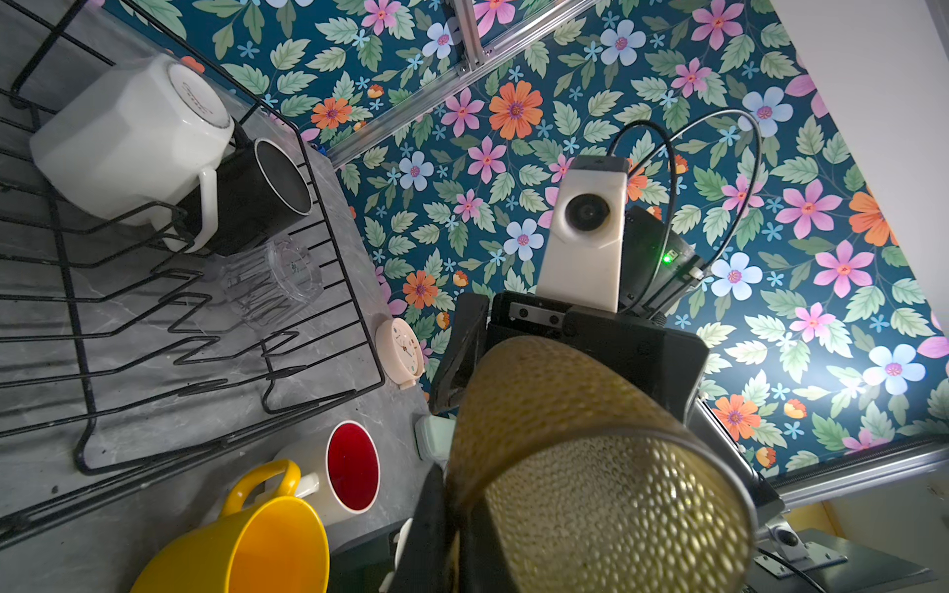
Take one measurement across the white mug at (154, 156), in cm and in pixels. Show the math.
Real span ≈ 12.6 cm
Edges: (92, 214), (218, 97)
Span in pixels = √((218 - 92)² + (214 - 97)²) = 172 px
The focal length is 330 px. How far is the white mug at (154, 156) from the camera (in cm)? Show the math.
Depth = focal length × real span / span in pixels = 330 × 12.6 / 172 = 24.2 cm
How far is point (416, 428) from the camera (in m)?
0.649
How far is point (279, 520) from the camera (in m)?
0.245
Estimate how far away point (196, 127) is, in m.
0.238
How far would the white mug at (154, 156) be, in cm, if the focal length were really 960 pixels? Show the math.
Depth = focal length × real span / span in pixels = 960 × 12.6 / 172 = 70.3 cm
